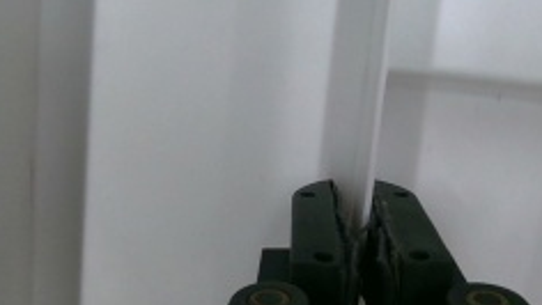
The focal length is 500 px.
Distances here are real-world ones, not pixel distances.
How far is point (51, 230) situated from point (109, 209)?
2.1 centimetres

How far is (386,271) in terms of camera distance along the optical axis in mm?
82

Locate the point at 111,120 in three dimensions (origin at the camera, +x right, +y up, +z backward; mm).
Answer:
(-53, 10, -174)

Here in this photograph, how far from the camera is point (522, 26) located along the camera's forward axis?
0.161 m

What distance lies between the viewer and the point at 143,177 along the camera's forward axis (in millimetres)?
175

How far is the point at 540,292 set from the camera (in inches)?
6.41

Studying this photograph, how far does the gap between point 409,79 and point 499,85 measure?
0.029 metres

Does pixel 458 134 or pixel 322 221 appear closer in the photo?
pixel 322 221

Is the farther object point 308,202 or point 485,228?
point 485,228

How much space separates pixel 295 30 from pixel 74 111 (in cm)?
7.9

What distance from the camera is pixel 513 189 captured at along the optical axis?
16.1cm

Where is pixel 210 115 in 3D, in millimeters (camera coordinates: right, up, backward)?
(-20, 12, -170)

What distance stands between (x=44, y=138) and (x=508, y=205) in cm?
15.9

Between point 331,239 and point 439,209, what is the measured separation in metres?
0.091

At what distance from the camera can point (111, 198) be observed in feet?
0.580

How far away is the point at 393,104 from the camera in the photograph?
0.541 ft

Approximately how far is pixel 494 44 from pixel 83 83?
13.7 cm

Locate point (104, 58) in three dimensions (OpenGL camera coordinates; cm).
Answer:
(-5.5, 3.1, -17.3)

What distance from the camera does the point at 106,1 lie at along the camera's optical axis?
172 mm

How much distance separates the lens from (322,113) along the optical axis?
0.165 m

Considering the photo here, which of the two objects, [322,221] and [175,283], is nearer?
[322,221]
